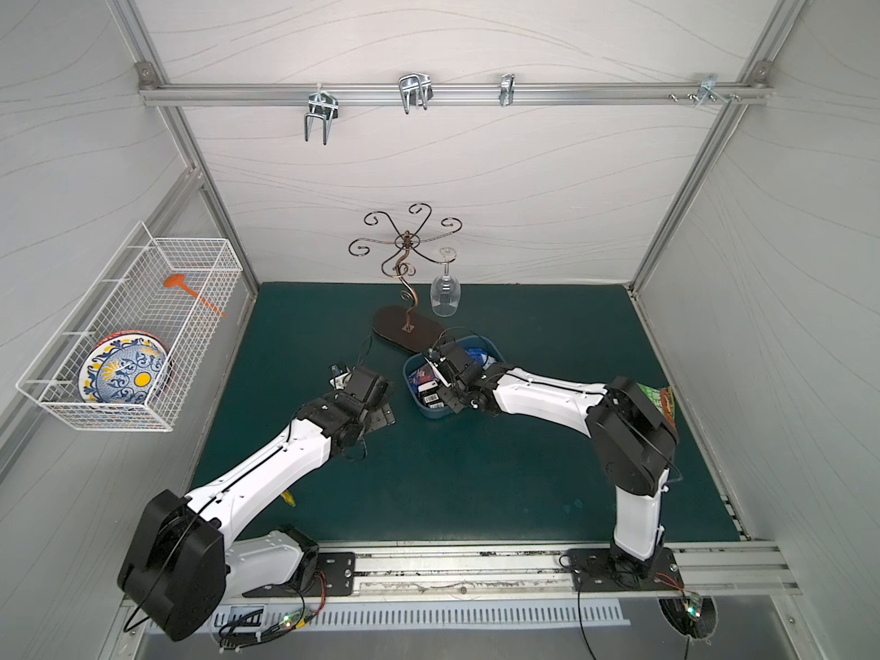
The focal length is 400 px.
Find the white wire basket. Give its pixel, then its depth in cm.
(134, 349), 63.1 cm
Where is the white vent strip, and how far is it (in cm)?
(342, 615), 71.5 cm
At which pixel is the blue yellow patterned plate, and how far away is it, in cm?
(122, 367), 63.2 cm
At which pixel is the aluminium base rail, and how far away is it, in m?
(404, 570), 0.762 m
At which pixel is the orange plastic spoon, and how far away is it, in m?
(176, 280), 0.794 m
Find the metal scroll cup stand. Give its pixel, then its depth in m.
(410, 327), 1.111 m
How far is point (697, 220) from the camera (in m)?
1.011
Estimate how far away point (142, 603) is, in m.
0.410
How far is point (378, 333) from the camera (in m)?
1.104
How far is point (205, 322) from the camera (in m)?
0.694
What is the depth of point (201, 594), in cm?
40.8
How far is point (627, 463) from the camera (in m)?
0.492
